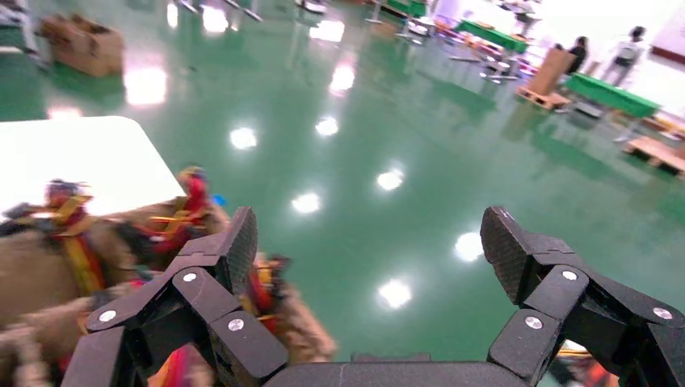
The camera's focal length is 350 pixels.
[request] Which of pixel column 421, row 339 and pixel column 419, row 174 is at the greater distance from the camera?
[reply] pixel column 419, row 174
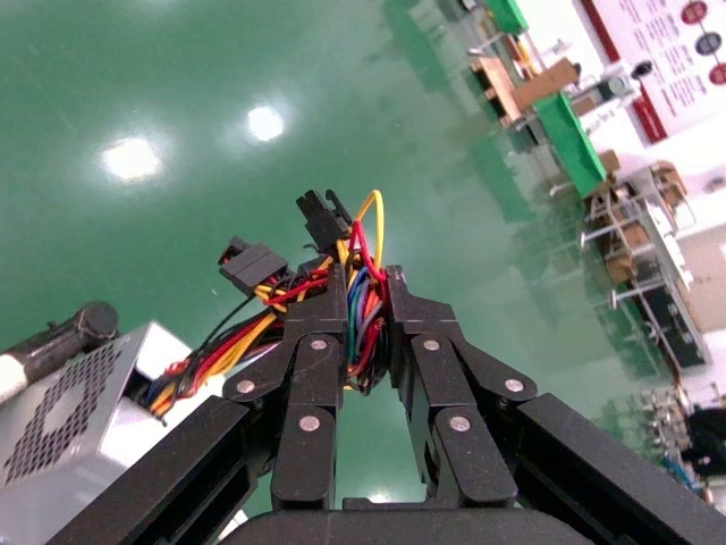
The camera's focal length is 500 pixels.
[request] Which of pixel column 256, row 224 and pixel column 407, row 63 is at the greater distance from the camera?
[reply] pixel column 407, row 63
